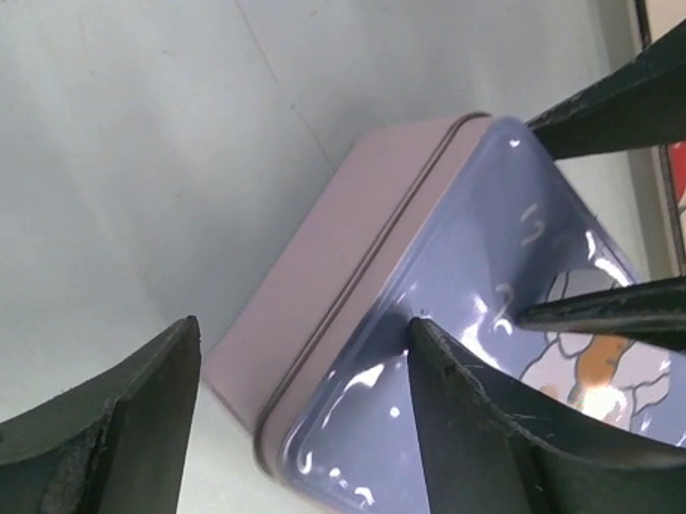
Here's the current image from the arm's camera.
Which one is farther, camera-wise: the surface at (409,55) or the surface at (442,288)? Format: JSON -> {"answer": "surface at (409,55)"}
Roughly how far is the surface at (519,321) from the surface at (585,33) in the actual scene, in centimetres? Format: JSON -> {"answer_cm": 15.2}
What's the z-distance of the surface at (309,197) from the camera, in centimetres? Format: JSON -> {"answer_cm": 20.4}
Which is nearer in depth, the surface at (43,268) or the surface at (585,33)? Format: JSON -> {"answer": "surface at (43,268)"}
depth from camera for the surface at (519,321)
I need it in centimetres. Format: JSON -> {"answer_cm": 17.6}
